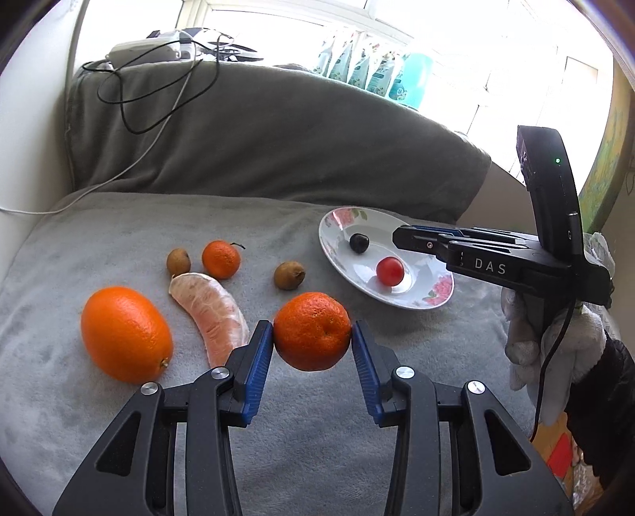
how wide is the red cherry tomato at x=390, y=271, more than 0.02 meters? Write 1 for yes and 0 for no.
1
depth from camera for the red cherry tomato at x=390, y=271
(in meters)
0.251 meters
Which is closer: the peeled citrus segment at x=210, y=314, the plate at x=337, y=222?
the peeled citrus segment
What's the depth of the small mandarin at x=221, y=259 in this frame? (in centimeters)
20.5 centimeters
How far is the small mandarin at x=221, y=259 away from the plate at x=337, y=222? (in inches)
6.2 inches
